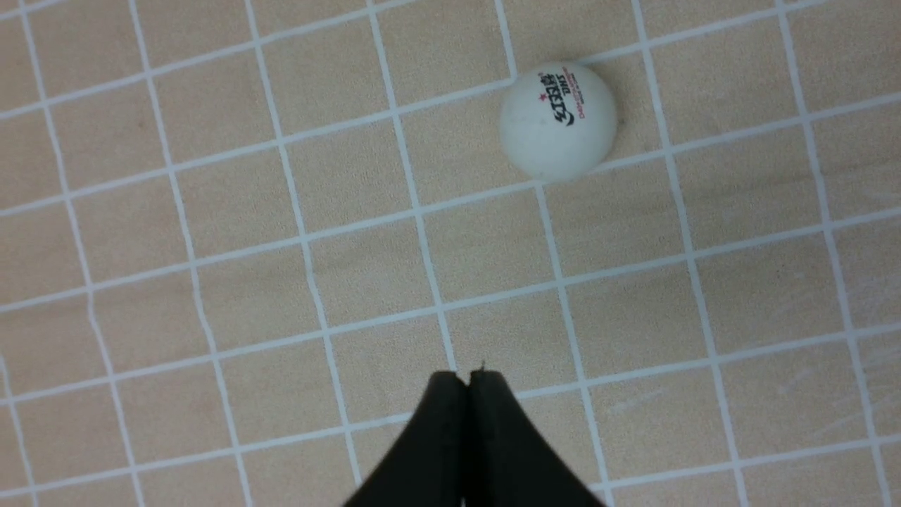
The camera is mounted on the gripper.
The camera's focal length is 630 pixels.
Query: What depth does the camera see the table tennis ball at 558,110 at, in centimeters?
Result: 19.9
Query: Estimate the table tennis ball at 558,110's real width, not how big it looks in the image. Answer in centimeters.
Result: 3.7
